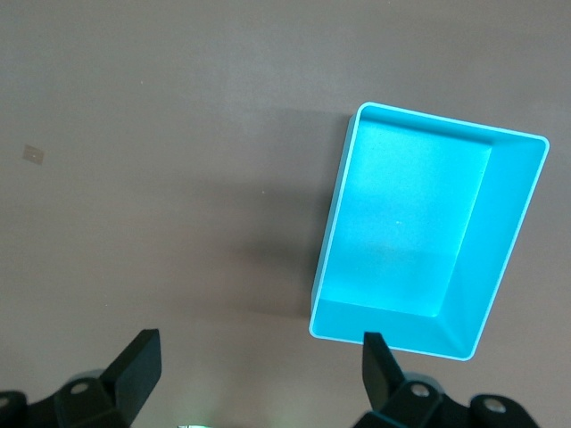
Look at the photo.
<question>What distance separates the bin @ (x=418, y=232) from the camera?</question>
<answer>545 millimeters</answer>
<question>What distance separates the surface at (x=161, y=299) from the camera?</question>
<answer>579 millimeters</answer>
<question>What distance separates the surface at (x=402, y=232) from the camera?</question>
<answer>545 millimeters</answer>
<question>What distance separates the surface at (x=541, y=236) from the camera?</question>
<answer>548 millimeters</answer>
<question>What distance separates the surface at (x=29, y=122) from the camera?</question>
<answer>508 millimeters</answer>
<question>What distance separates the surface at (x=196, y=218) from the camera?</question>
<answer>544 millimeters</answer>
